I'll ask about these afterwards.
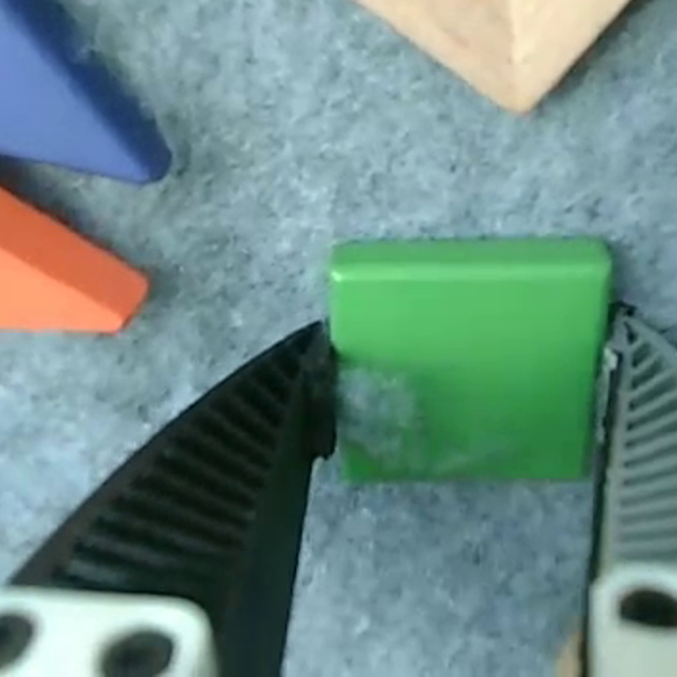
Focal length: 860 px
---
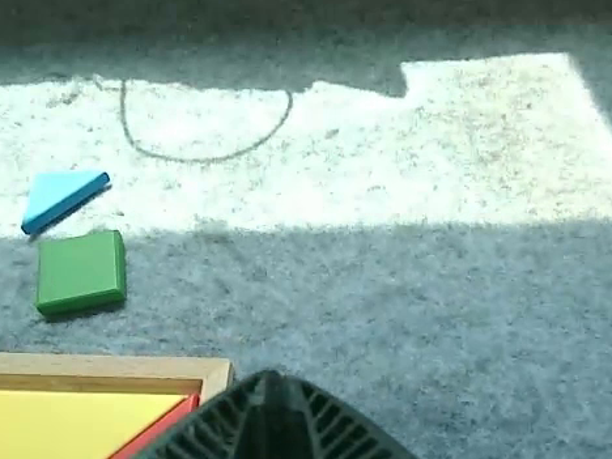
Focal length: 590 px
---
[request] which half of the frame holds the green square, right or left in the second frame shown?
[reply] Left
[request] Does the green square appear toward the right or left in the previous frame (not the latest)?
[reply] Right
